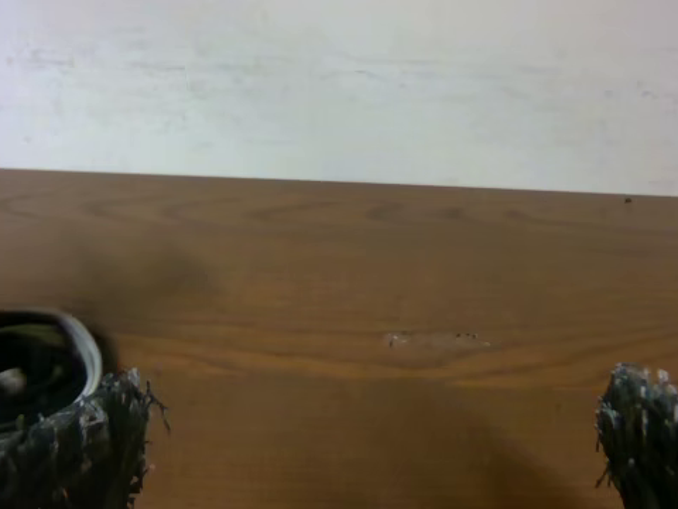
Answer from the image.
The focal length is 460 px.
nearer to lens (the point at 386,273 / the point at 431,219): The point at 386,273.
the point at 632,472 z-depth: 7.6 centimeters.
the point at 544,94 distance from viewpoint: 54.2 centimeters.
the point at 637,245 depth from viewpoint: 48.7 centimeters.
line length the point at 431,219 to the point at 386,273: 12.6 centimeters.
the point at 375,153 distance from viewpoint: 59.7 centimeters.
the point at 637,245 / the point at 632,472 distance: 49.9 centimeters.
